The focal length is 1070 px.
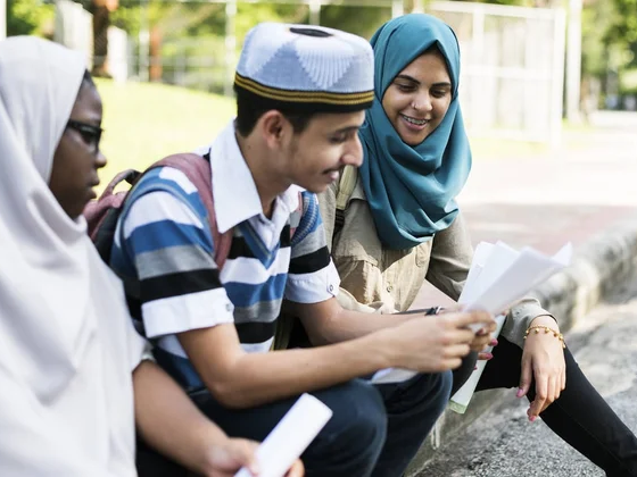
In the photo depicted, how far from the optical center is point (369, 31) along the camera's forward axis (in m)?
28.8

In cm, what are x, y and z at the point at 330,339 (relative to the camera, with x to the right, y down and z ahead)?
(3, 24, 253)

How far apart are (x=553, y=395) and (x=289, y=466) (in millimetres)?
1102

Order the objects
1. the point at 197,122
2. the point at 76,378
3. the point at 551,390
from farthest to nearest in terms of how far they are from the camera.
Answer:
1. the point at 197,122
2. the point at 551,390
3. the point at 76,378

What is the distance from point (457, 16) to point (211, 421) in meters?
14.6

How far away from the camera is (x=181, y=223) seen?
1967 mm

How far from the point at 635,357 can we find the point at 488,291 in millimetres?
3398

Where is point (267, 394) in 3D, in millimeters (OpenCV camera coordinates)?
(-95, 293, 2013)

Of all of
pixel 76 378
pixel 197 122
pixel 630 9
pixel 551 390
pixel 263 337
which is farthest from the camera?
pixel 630 9

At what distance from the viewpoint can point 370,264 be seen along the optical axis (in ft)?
9.88

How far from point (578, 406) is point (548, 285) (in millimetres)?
2434

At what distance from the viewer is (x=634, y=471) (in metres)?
2.92

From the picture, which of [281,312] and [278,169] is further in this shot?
[281,312]

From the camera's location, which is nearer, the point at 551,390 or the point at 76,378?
the point at 76,378

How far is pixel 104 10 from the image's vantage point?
59.9 ft

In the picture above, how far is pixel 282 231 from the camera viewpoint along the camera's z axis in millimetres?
2263

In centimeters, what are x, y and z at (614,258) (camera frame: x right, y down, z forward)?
(191, 13, 692)

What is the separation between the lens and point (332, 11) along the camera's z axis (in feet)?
104

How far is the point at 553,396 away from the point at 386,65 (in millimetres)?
1049

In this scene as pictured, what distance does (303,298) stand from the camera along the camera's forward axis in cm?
248

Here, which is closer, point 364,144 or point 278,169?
point 278,169

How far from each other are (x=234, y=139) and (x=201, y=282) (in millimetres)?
334

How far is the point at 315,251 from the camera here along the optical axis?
8.02 feet
